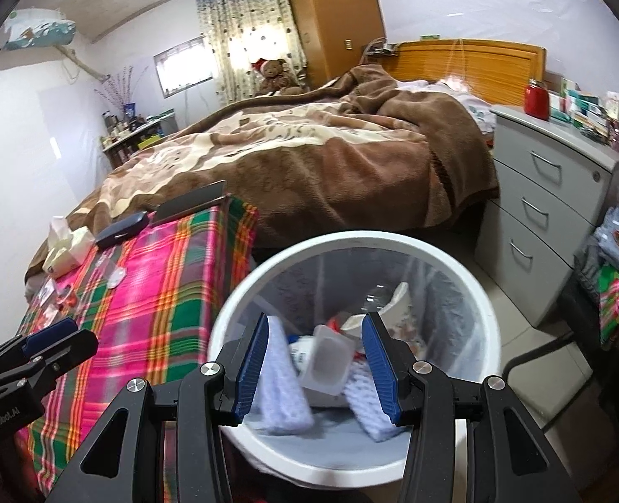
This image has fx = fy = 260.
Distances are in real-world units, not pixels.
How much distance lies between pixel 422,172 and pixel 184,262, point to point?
The distance from pixel 422,172 to pixel 184,262 is 59.3 cm.
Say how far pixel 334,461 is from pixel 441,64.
The distance separating pixel 334,461 and pixel 441,64 is roughly 156.9 cm.
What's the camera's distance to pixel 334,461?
Seen from the camera, pixel 334,461 lies at a depth of 13.0 cm.
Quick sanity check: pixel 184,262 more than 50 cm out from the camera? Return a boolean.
False
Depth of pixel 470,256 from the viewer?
The camera sees pixel 470,256 at a depth of 85.3 cm.
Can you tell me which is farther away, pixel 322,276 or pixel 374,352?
For pixel 322,276 versus pixel 374,352, the deeper object is pixel 322,276.
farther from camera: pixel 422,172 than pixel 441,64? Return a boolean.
False
